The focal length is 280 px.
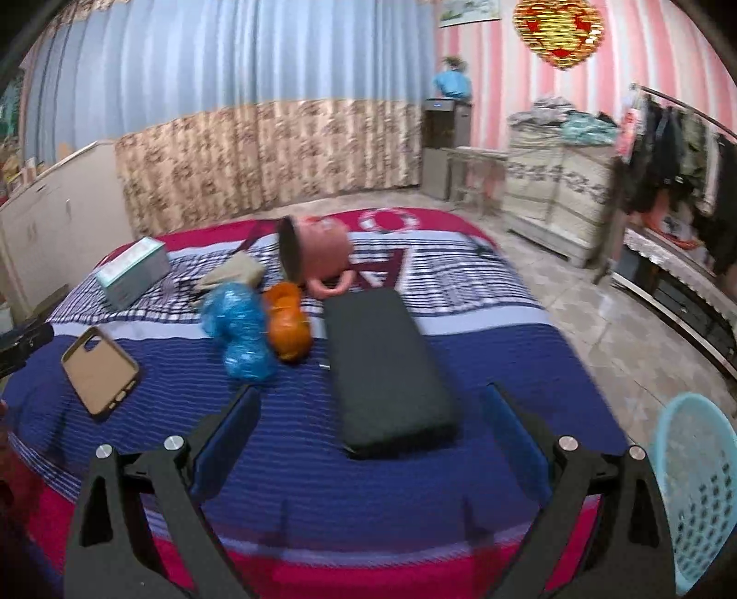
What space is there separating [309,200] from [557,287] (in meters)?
2.118

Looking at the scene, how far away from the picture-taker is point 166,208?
1.736 metres

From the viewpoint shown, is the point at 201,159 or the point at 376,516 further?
the point at 201,159

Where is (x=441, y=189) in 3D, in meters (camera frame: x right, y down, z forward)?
(0.684, -1.079, 2.502)

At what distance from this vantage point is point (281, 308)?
23.0 cm

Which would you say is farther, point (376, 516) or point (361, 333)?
point (361, 333)

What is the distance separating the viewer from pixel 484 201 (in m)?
2.303

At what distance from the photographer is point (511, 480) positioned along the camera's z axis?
5.24 inches

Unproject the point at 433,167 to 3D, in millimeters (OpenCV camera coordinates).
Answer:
(615, -1309, 2493)

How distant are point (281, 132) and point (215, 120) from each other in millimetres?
574

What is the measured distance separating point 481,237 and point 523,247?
60.48 inches

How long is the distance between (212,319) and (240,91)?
229.3 centimetres

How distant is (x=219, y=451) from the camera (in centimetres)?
6.8

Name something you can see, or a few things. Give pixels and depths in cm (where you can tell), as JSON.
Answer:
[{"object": "orange wrapper", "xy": [288, 320], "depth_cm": 21.9}, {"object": "teal box", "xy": [134, 272], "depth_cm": 27.6}, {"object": "tan phone case", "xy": [99, 369]}, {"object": "light blue trash basket", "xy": [696, 498]}, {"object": "tipped pink mug", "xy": [316, 256], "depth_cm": 28.0}, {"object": "crumpled blue wrapper", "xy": [240, 325], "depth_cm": 20.9}]

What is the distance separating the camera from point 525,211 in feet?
5.573

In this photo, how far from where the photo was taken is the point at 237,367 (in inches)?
7.45

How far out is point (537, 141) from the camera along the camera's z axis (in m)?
1.391

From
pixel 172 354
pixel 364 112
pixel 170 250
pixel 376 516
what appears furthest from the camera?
pixel 364 112
